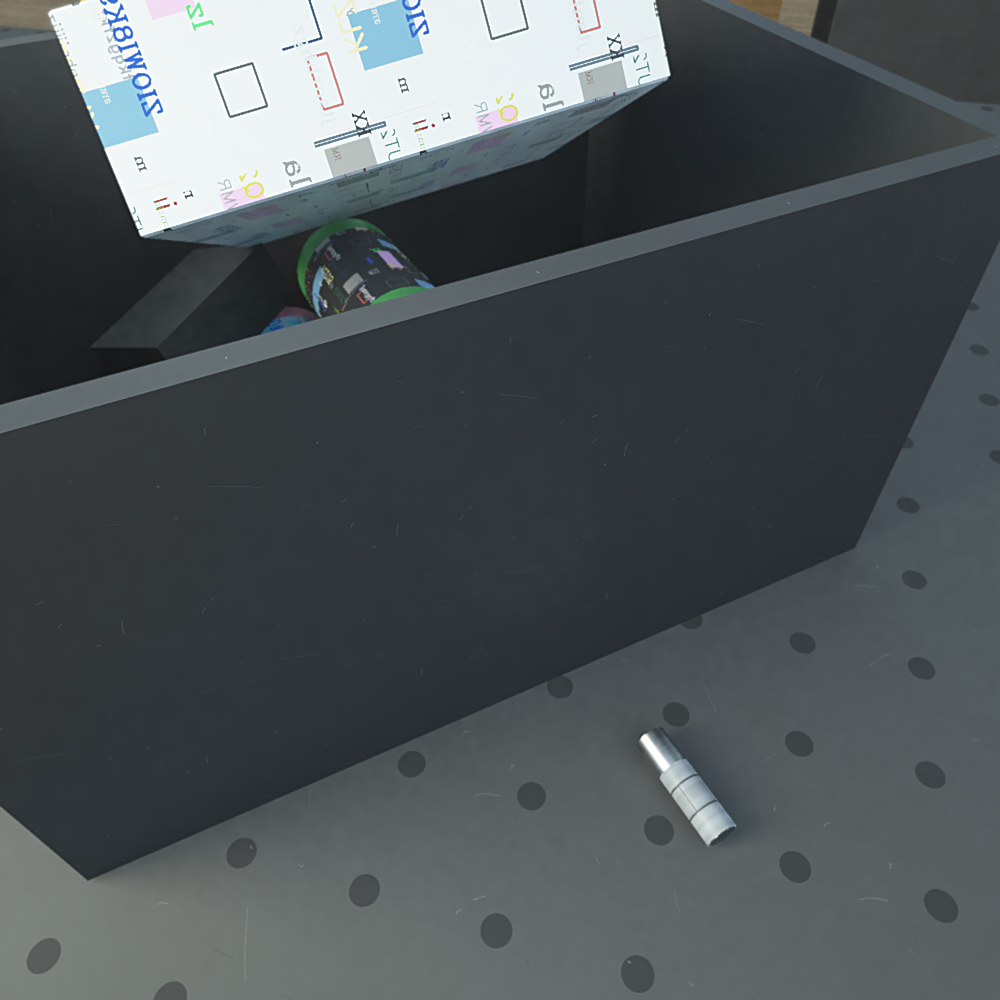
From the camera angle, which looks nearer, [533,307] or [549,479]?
[533,307]

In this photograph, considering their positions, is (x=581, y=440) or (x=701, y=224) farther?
(x=581, y=440)

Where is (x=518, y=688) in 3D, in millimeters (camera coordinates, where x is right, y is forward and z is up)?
(9, 378, -89)

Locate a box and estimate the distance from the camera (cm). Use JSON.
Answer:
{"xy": [339, 99], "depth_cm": 23.9}

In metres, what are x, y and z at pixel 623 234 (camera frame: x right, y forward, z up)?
(0.082, 0.530, 0.175)

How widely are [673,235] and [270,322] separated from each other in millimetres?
262

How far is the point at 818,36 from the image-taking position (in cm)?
309.4

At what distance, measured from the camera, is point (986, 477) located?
47.3cm

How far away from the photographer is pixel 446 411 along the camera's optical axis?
0.241m

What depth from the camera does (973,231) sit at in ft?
0.965

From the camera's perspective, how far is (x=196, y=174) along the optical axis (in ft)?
0.786

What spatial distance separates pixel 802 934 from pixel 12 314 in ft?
1.619

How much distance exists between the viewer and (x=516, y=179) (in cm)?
52.8

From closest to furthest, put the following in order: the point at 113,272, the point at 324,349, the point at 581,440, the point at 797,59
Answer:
1. the point at 324,349
2. the point at 581,440
3. the point at 797,59
4. the point at 113,272

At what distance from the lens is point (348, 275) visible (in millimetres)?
386

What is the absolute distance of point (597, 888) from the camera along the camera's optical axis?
0.322 m

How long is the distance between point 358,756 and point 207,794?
64 mm

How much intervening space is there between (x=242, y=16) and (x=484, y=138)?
0.078 m
